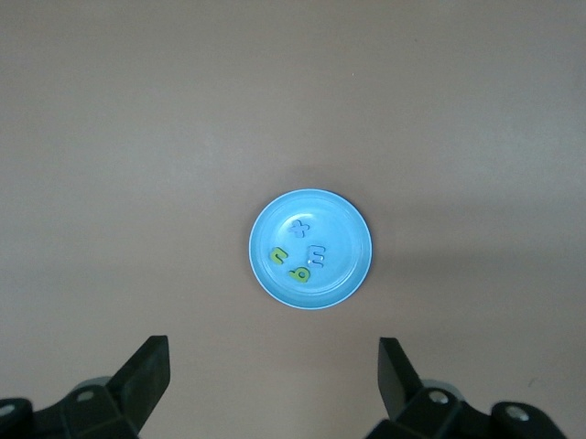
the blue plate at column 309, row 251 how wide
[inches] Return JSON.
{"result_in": 7.8}
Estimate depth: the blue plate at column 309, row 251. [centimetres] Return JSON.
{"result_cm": 59.7}
